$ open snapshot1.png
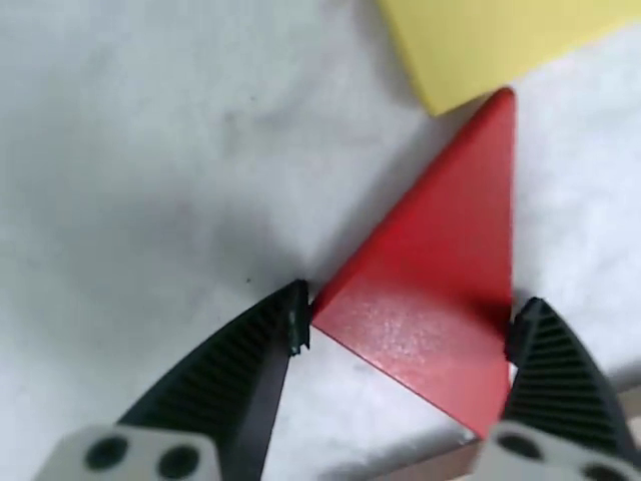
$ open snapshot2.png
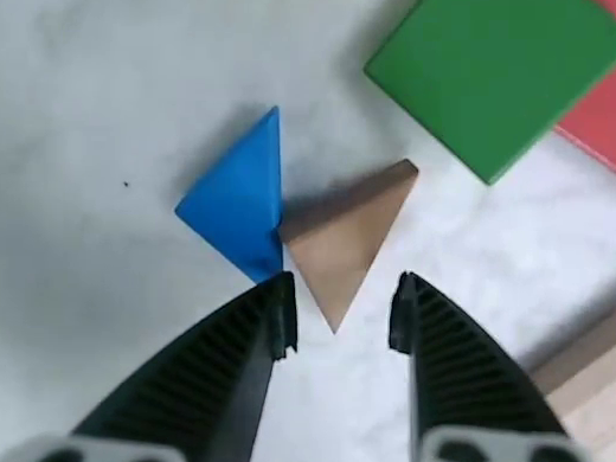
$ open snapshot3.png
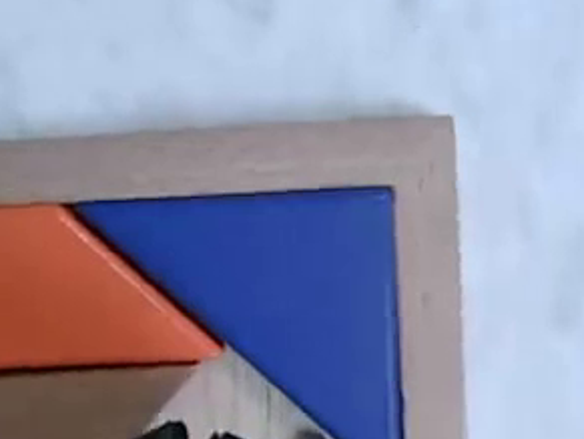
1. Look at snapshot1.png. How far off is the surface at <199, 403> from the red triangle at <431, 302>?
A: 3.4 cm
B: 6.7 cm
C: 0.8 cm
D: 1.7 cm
B
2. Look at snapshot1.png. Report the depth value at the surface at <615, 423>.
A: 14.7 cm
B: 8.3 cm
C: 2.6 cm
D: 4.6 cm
B
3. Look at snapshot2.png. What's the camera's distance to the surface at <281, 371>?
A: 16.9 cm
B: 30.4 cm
A
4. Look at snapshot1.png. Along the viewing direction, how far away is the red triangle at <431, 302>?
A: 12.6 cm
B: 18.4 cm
A
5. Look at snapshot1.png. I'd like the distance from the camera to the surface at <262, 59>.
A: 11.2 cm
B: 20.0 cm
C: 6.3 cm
A
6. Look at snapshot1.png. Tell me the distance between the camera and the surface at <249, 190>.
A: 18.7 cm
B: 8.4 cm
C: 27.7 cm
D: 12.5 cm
D
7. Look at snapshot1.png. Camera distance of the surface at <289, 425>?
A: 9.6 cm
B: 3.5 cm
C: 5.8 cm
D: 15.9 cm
D
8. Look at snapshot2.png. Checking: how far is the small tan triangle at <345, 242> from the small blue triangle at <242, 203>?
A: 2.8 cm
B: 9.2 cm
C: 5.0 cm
A
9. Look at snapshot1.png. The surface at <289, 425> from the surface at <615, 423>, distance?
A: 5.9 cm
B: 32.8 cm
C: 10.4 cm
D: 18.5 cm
C
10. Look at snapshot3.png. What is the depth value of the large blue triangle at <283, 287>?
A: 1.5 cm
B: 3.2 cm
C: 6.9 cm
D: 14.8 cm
D
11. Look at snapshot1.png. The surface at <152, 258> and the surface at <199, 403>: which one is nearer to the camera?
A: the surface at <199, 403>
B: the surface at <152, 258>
A
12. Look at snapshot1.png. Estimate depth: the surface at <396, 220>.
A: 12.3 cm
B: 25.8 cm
A
